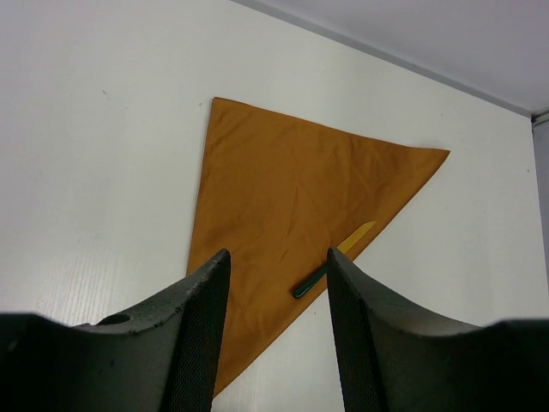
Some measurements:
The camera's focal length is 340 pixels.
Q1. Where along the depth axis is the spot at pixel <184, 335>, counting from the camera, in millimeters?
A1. 76mm

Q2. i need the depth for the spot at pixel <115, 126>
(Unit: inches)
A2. 18.0in

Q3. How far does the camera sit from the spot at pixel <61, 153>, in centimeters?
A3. 42.5cm

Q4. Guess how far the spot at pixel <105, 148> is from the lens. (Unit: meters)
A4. 0.445m

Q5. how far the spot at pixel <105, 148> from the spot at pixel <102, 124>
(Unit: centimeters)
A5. 3.4cm

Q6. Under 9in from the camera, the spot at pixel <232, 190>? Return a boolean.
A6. false

